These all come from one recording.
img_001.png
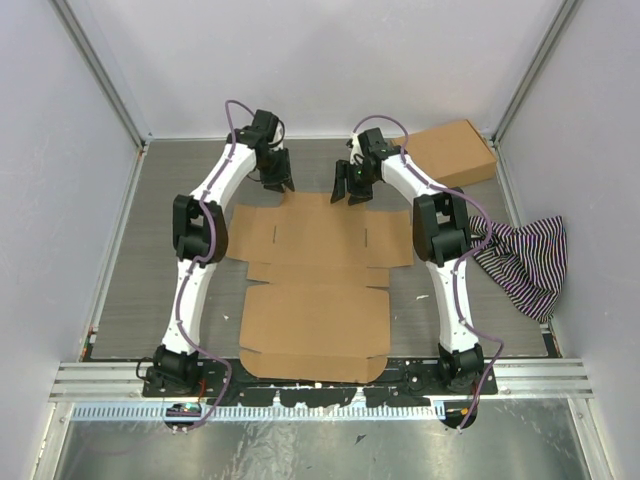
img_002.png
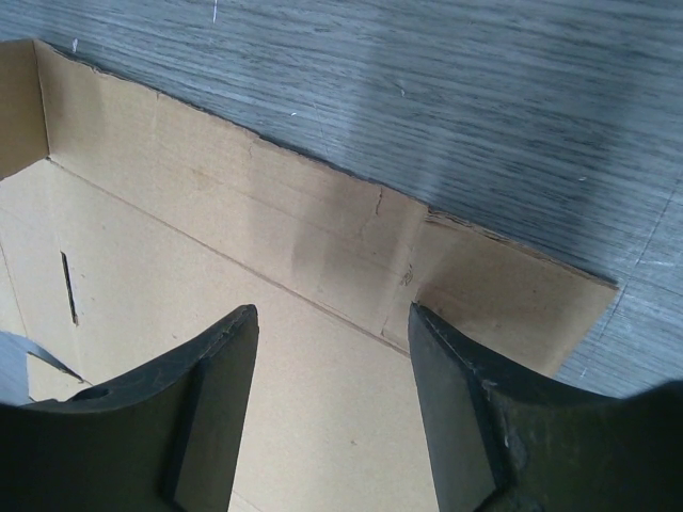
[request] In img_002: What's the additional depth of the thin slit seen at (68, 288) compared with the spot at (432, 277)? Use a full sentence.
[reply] Subtracting the depth of the spot at (432, 277) from that of the thin slit seen at (68, 288) gives 0.122 meters.
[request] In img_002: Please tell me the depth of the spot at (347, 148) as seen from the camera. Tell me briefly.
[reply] The spot at (347, 148) is at a depth of 0.139 meters.
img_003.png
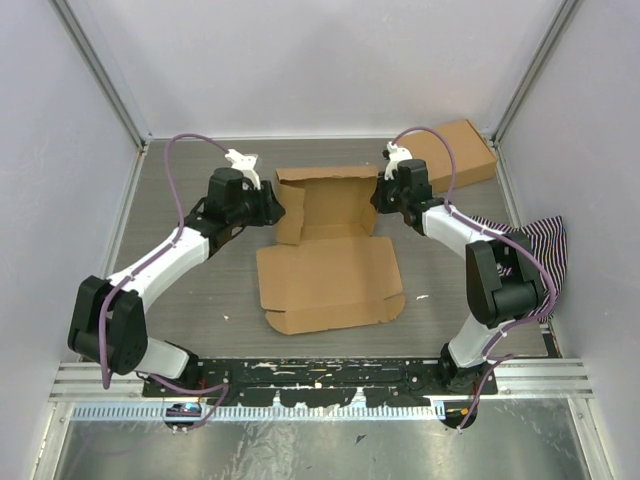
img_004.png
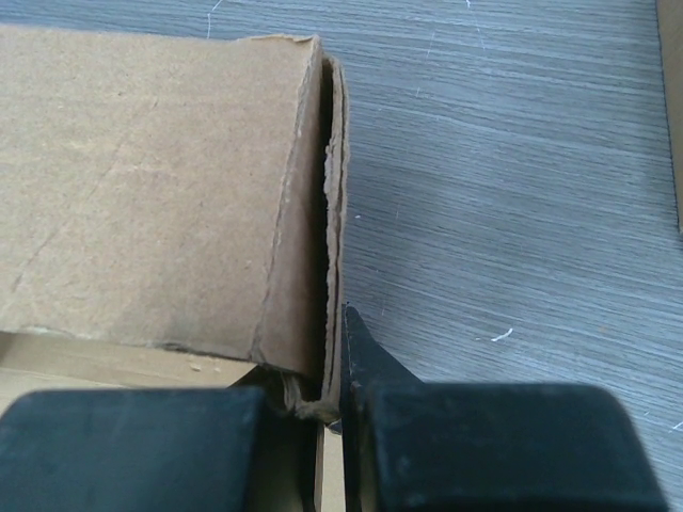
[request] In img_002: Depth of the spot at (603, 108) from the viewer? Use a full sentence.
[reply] From the lens, the spot at (603, 108) is about 0.103 meters away.
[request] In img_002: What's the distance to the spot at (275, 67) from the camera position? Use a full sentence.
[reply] The estimated depth of the spot at (275, 67) from the camera is 0.139 meters.
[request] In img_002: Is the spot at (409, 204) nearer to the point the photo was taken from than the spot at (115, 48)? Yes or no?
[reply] yes
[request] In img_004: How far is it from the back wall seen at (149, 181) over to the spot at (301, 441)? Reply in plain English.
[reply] Straight-line distance, the back wall seen at (149, 181) to the spot at (301, 441): 0.058 meters.
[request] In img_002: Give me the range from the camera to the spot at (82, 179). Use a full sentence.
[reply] The spot at (82, 179) lies at roughly 0.211 meters from the camera.
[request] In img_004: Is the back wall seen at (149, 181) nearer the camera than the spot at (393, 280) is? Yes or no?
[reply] yes
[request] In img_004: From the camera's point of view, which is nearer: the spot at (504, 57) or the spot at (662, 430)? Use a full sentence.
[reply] Between the spot at (504, 57) and the spot at (662, 430), the one more in the foreground is the spot at (662, 430).
